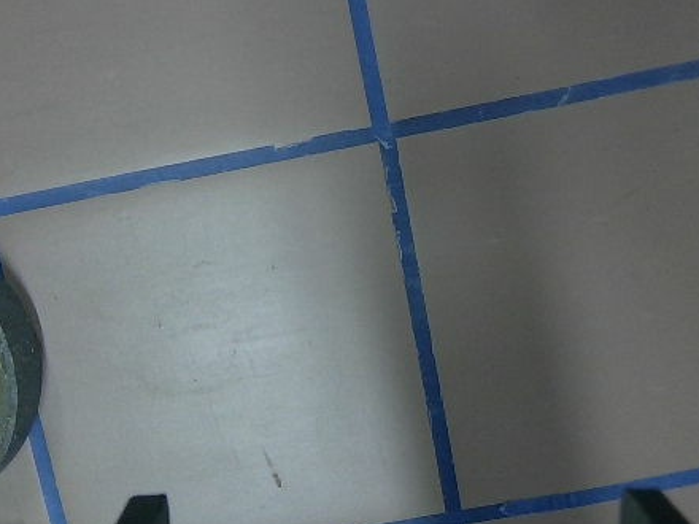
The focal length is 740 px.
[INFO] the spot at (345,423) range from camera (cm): 45
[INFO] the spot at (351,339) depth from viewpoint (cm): 44
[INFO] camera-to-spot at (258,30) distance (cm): 41
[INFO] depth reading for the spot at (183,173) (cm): 42
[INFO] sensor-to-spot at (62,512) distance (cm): 46
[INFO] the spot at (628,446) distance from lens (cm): 45
